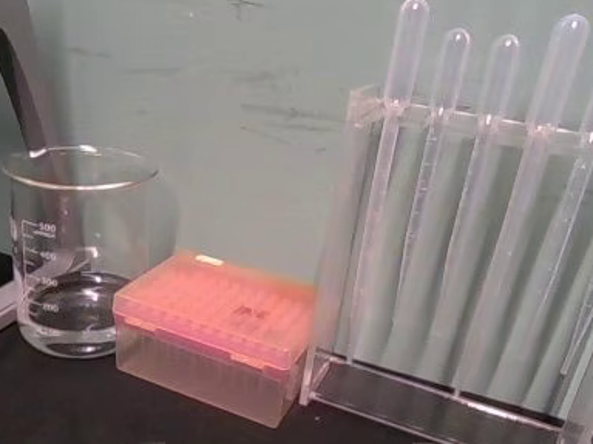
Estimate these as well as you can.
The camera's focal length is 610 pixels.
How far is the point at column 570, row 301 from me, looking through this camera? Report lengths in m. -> Maybe 0.360 m.
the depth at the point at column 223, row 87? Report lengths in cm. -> I'd estimate 39.5 cm.
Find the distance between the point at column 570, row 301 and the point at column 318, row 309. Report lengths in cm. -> Estimated: 14.7 cm.
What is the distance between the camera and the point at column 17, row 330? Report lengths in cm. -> I'd say 39.5 cm.
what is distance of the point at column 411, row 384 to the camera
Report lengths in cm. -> The depth is 39.8 cm.
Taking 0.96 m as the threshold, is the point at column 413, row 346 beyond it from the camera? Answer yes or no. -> no
